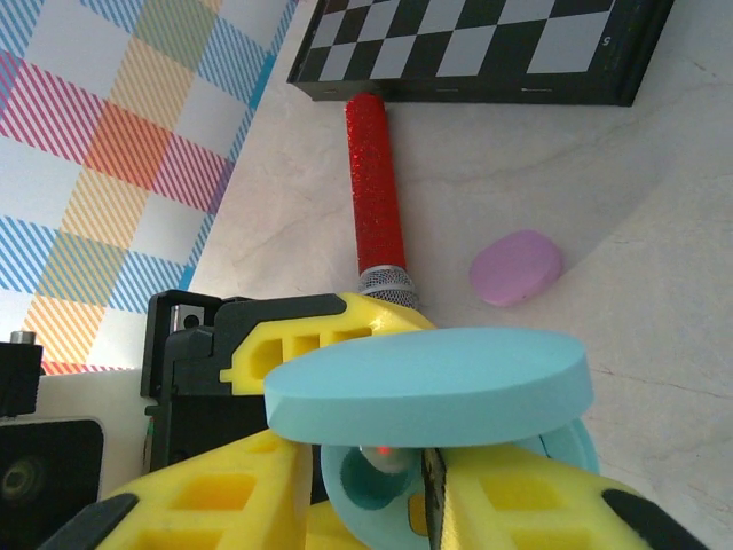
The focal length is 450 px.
closer: the earbud seen at 389,460 or the lid seen at 430,384 = lid
the purple oval case seen at 515,267 grasp width (meters) = 0.060
the purple oval case seen at 515,267 distance to camera (meters) = 0.292
